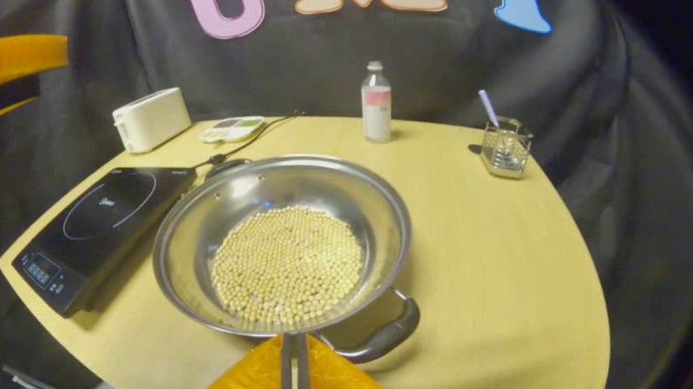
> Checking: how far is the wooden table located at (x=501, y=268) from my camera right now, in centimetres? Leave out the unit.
30.3
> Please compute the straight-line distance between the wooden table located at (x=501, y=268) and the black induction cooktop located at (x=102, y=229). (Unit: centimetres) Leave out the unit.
54.5
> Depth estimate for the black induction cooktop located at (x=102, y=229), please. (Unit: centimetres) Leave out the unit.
27.5
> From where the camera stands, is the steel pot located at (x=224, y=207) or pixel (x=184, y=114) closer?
steel pot located at (x=224, y=207)
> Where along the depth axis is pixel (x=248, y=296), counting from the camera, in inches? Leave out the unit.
10.2
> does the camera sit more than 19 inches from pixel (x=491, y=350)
No.
